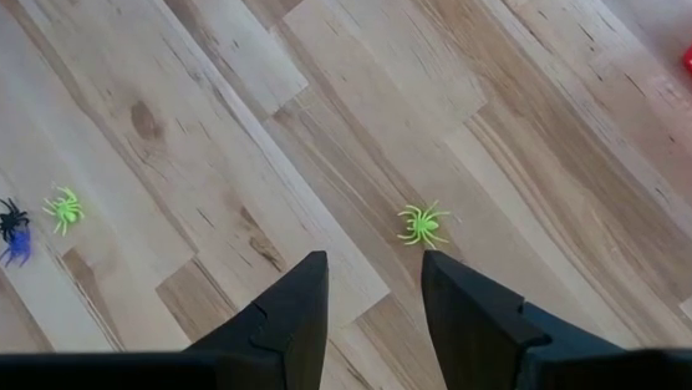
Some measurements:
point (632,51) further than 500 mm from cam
no
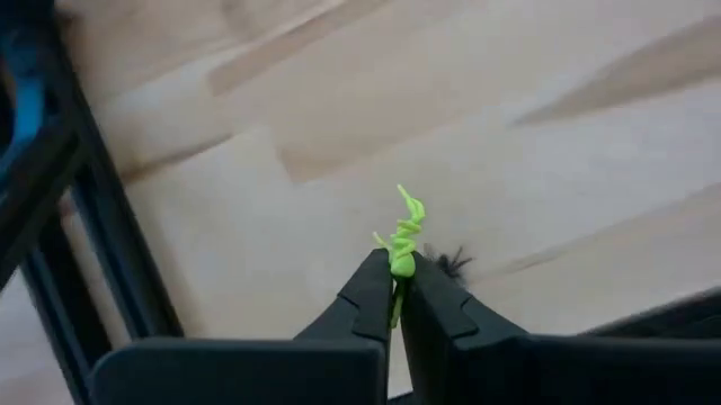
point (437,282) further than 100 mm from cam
no
